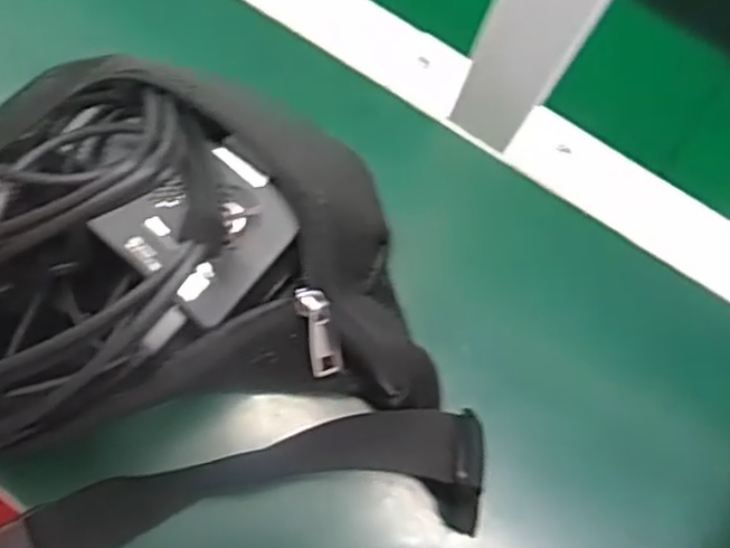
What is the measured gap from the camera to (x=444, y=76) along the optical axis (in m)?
0.460

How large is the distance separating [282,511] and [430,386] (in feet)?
0.396

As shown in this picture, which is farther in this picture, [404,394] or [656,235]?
[656,235]

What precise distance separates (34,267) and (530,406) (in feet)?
0.987

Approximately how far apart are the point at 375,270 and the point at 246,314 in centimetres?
9.8

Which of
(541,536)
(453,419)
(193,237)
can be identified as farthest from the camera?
(541,536)

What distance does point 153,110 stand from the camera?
305mm

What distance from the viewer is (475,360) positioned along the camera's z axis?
503 mm

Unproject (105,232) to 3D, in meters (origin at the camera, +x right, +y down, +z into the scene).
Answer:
(-0.109, -0.018, 0.328)

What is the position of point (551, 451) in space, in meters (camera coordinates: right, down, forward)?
(0.111, 0.107, 0.496)

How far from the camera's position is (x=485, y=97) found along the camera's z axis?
1.358ft

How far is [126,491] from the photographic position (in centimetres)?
39.3

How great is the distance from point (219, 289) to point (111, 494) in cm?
13.9

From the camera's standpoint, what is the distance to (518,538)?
0.508m

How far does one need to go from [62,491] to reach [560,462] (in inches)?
11.31

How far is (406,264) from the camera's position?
50.1cm

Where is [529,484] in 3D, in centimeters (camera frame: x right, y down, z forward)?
(10.0, 12.9, 50.4)

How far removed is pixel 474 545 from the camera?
20.18 inches

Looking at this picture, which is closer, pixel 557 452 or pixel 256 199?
pixel 256 199

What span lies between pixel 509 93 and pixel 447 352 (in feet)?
0.579

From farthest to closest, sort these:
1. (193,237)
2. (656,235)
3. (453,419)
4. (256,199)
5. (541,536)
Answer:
(541,536), (656,235), (453,419), (256,199), (193,237)

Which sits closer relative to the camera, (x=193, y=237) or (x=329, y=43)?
(x=193, y=237)

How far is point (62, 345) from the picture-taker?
0.295m
